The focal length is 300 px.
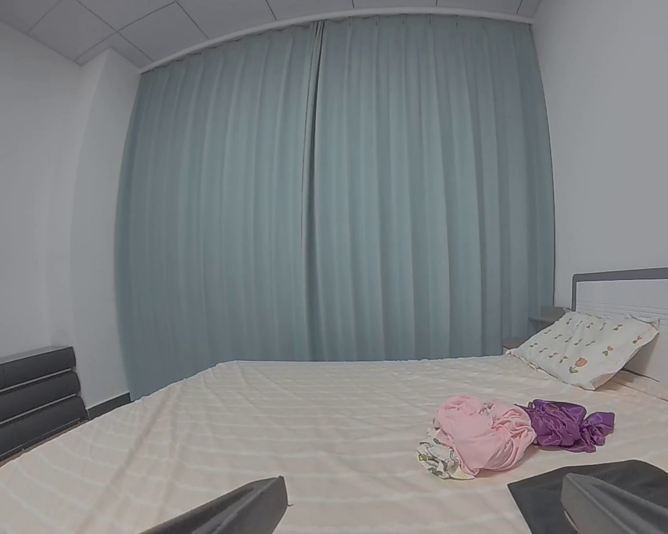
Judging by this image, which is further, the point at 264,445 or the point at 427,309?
the point at 427,309

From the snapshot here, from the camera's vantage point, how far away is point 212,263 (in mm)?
2161

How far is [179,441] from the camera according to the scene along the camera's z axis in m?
0.71

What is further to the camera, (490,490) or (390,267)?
(390,267)

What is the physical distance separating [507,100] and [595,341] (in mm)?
1758

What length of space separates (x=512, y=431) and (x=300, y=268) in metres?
1.65

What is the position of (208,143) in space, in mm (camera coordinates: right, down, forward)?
(-956, -931, 2262)

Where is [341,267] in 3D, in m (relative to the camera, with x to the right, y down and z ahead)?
(0.046, -0.001, 1.942)

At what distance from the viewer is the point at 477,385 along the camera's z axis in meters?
0.96

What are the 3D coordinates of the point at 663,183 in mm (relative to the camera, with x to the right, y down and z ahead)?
(1149, -398, 691)

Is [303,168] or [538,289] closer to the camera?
[538,289]

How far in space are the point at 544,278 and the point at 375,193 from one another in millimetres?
1229

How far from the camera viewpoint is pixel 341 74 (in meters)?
2.07

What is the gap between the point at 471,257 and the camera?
1.76 meters

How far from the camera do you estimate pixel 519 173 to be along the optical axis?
5.736 ft

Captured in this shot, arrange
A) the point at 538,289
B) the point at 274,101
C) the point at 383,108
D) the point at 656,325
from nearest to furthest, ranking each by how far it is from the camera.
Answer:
1. the point at 656,325
2. the point at 538,289
3. the point at 383,108
4. the point at 274,101

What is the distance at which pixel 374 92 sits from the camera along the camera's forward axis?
6.579 ft

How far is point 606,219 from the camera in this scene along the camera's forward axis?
1073mm

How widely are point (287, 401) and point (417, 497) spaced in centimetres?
66.3

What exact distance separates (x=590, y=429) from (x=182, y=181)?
2.72m

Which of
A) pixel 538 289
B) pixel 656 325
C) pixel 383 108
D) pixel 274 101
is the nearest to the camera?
pixel 656 325

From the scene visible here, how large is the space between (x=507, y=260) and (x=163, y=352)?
258.3 cm

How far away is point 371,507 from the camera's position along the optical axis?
1.341 ft
